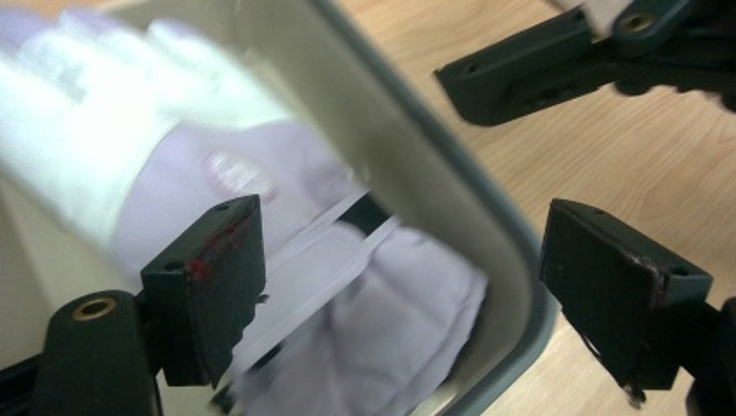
Measured in 3D, the distance from the surface at x=481, y=91 to the surface at x=440, y=92 is 7.7 inches.
From the lens, the surface at x=698, y=110 is about 12.8 inches away.
The scene depth at the surface at x=481, y=91 is 4.1 inches.
Of the surface at x=625, y=357 and the surface at x=339, y=267, the one sitting further away is the surface at x=339, y=267.
